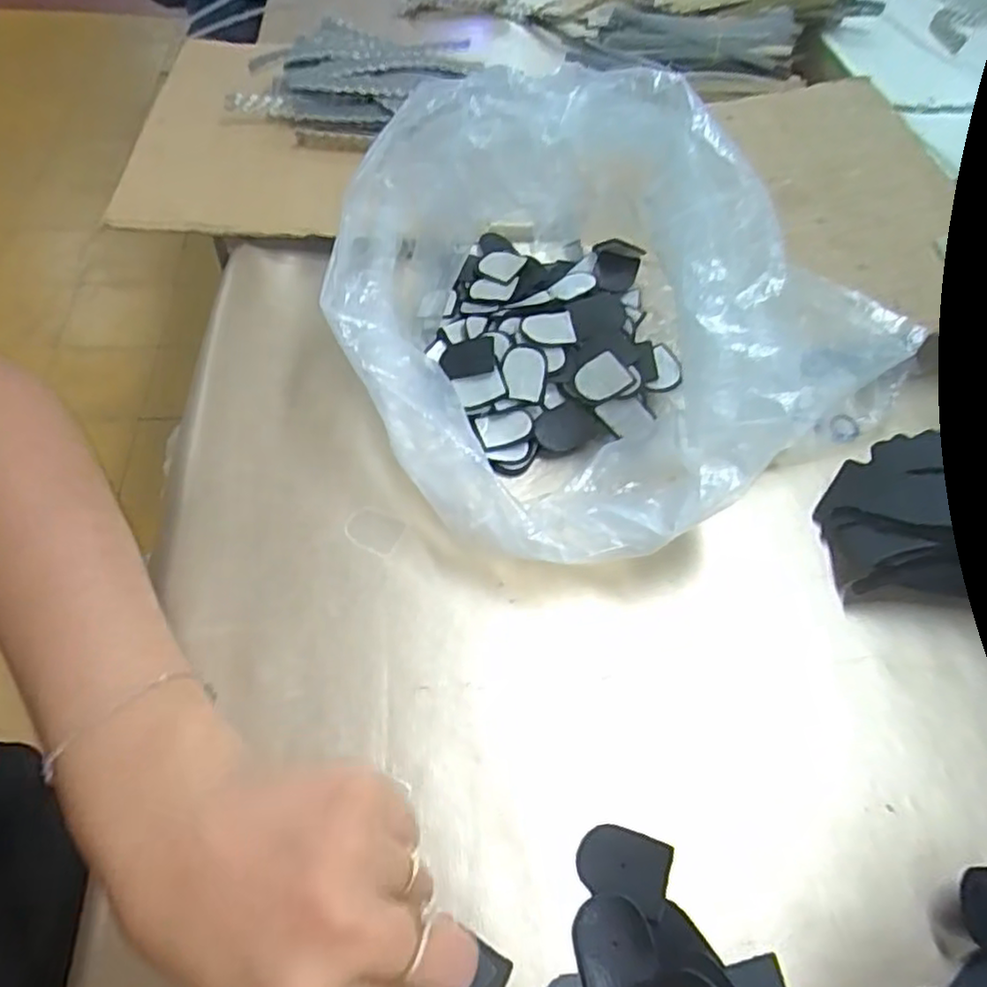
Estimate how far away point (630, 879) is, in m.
0.27
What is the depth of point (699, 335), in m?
0.28
